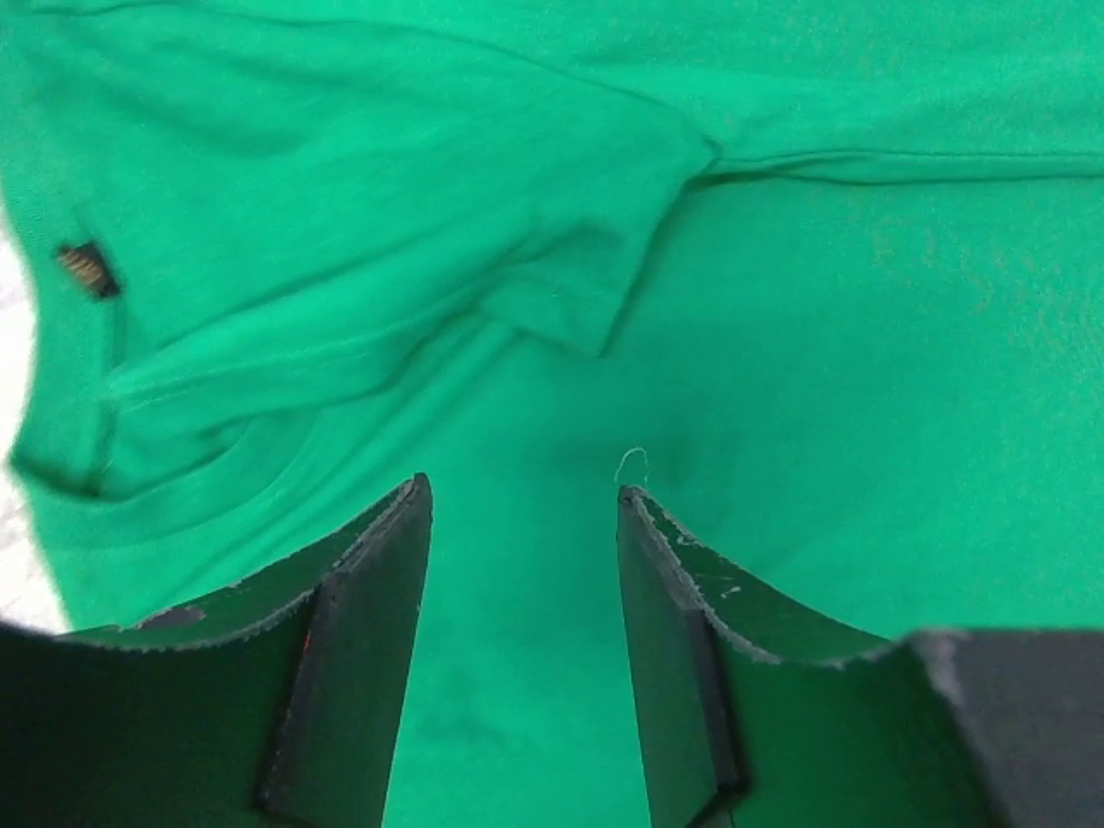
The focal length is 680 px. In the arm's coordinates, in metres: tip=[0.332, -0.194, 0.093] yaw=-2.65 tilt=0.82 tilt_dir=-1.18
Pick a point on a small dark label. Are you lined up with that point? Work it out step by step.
Small dark label: pixel (81, 259)
Spot straight below the gripper: (510, 456)
Gap right in the picture ≈ -0.131 m
Gap up in the picture ≈ 0.061 m
Picture right, in the arm's axes = (cos(yaw), sin(yaw)) = (cos(-2.65), sin(-2.65)) = (-0.882, -0.472)
Picture up, in the arm's axes = (-sin(yaw), cos(yaw)) = (0.472, -0.882)
Move = gap right × picture right + gap up × picture up = -0.131 × (-0.882, -0.472) + 0.061 × (0.472, -0.882) = (0.144, 0.008) m
New position = tip + move = (0.332, -0.194) + (0.144, 0.008) = (0.476, -0.186) m
Length of the move = √(0.144² + 0.008²) = 0.144 m
Lined up (within 0.02 m)? 0.144 ≥ 0.02, so no
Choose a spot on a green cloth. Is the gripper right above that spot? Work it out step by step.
Green cloth: pixel (752, 259)
Spot straight below the gripper: (510, 456)
Gap right in the picture ≈ 0.080 m
Gap up in the picture ≈ 0.066 m
Picture right, in the arm's axes = (cos(yaw), sin(yaw)) = (cos(-2.65), sin(-2.65)) = (-0.882, -0.472)
Picture up, in the arm's axes = (-sin(yaw), cos(yaw)) = (0.472, -0.882)
Move = gap right × picture right + gap up × picture up = 0.080 × (-0.882, -0.472) + 0.066 × (0.472, -0.882) = (-0.039, -0.096) m
New position = tip + move = (0.332, -0.194) + (-0.039, -0.096) = (0.293, -0.290) m
Length of the move = √((-0.039)² + (-0.096)²) = 0.104 m
Lined up (within 0.02 m)? 0.104 ≥ 0.02, so no
